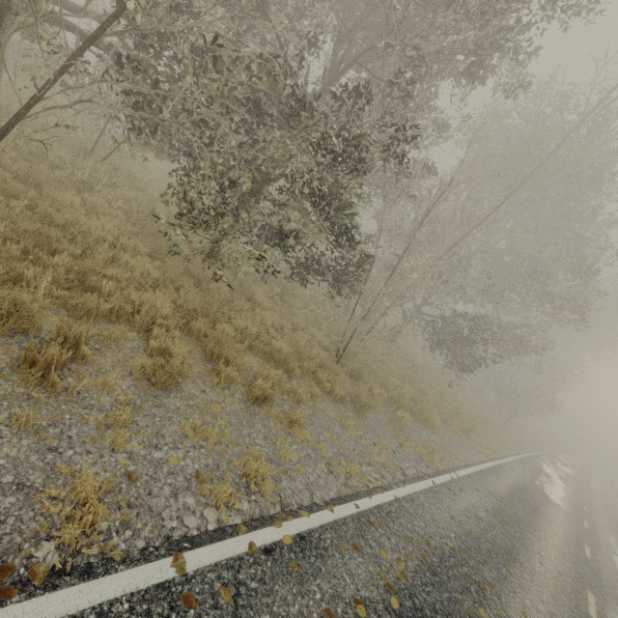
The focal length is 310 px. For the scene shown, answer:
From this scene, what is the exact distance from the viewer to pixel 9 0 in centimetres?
476

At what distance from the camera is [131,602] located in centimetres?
235

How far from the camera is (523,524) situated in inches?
359

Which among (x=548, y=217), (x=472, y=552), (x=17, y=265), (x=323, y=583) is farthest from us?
(x=548, y=217)

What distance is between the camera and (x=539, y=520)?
409 inches

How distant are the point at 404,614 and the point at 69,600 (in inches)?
146

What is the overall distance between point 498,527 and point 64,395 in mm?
9810

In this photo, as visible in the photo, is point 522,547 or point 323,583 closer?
point 323,583

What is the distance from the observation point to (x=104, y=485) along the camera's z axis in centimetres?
288

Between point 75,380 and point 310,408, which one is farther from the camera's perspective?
point 310,408

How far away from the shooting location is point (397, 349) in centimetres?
2045

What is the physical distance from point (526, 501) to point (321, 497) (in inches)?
435

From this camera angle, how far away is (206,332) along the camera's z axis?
6.67 m

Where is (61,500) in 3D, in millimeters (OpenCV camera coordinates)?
(-2175, 1683, 2713)

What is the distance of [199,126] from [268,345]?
5310 mm

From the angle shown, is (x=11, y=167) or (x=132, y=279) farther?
(x=11, y=167)

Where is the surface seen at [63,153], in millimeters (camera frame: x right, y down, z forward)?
(-7015, -4452, 8820)

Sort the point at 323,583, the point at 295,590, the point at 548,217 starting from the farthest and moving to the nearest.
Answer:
the point at 548,217, the point at 323,583, the point at 295,590

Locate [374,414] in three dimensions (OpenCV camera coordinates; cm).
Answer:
(195, 317, 925)

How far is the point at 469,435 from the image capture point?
49.1ft

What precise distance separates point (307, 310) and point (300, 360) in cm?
499

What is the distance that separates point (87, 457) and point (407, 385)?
12.6 meters

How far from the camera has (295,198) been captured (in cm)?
695
